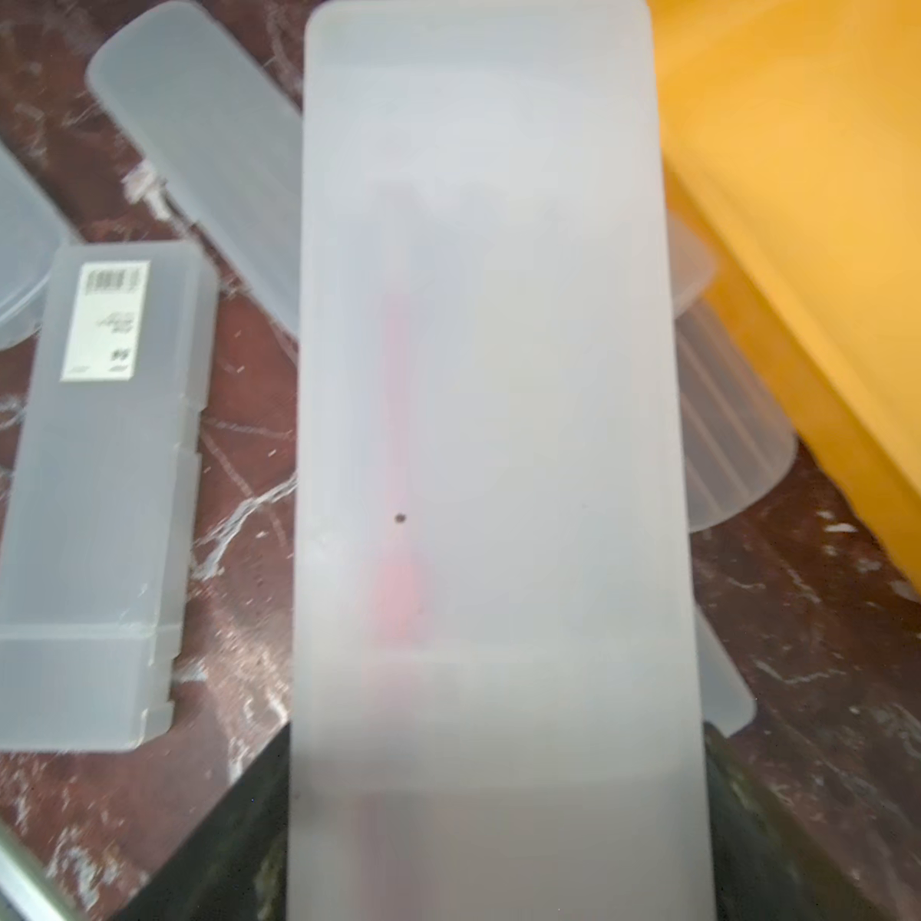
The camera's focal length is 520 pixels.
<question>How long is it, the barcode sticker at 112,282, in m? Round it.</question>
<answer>Around 0.06 m long.</answer>
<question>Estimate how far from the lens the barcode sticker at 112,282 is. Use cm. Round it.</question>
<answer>Somewhere near 25 cm.</answer>
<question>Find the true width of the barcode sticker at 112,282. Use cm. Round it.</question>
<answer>Around 3 cm, I'd say.</answer>
